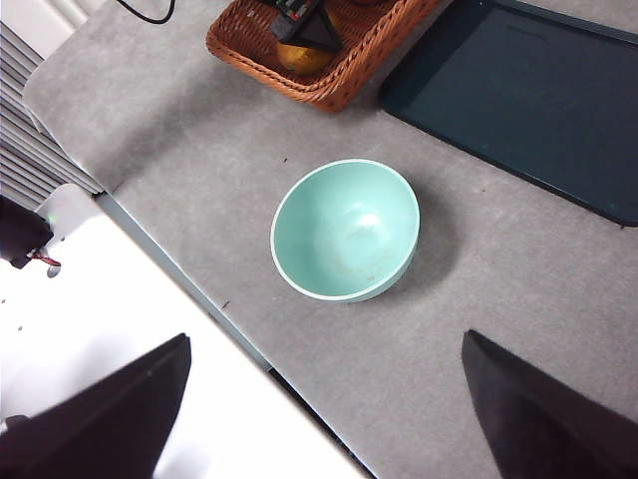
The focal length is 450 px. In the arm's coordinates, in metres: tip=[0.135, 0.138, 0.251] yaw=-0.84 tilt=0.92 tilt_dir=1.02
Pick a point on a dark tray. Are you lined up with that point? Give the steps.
Dark tray: at (528, 95)
Where the gripper would land if lowered vertically: (442, 431)
Gap right in the picture ≈ 0.108 m
Gap up in the picture ≈ 0.270 m
Picture right, in the arm's axes = (cos(yaw), sin(yaw)) = (cos(-0.84), sin(-0.84)) = (0.667, -0.745)
Picture up, in the arm's axes = (-sin(yaw), cos(yaw)) = (0.745, 0.667)
Move = gap right · picture right + gap up · picture up = 0.108 · (0.667, -0.745) + 0.270 · (0.745, 0.667) = (0.273, 0.100) m
New position = tip + move = (0.135, 0.138) + (0.273, 0.100) = (0.408, 0.238) m
Length of the move = √(0.273² + 0.100²) = 0.291 m
Lined up (within 0.02 m)? 0.291 ≥ 0.02, so no
